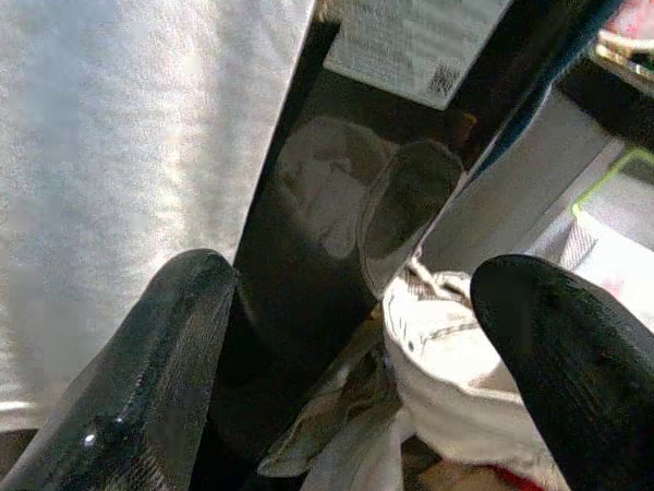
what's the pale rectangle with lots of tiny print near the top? it looks like a printed label with a square qr-style code on it.
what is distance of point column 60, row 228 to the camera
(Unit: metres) 0.158
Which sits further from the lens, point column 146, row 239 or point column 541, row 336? point column 146, row 239
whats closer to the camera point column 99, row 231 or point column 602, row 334 point column 602, row 334
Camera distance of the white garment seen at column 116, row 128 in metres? 0.134
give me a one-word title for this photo clutter
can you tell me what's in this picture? two black gripper fingers reach towards a cluttered spot with a shiny dark surface, a silvery-grey surface on the left and some pale fabric items.
